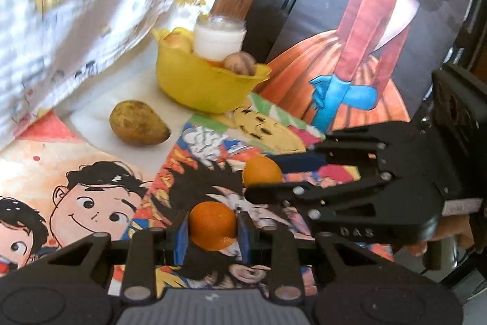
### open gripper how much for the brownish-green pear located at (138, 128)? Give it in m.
0.065m

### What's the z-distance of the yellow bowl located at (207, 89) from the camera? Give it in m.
Maybe 0.380m.

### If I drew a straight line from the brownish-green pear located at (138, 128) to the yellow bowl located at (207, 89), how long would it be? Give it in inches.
It comes to 5.9in.

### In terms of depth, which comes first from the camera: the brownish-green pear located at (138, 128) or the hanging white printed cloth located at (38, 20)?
The hanging white printed cloth is closer.

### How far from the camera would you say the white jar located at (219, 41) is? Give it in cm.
That's 36.0cm.

